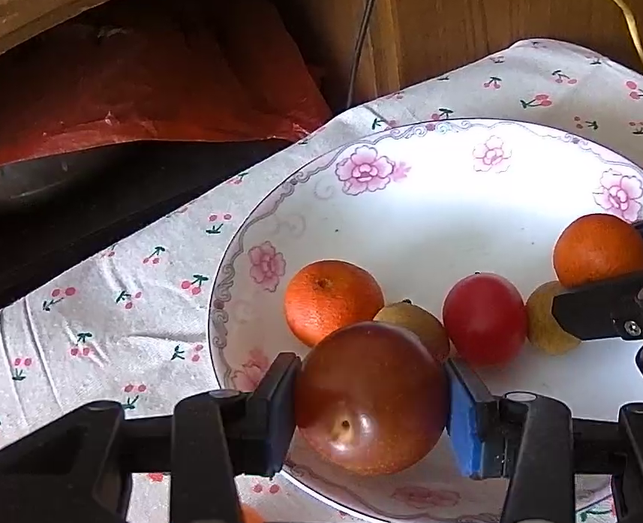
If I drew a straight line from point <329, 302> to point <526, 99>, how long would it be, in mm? Best guess: 183 millimetres.
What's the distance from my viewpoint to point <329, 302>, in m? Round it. It's roughly 0.19 metres from the lens.
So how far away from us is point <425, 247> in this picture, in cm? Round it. Maybe 23 centimetres.
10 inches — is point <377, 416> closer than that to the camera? yes
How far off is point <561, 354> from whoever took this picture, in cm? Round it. That's 18 centimetres.
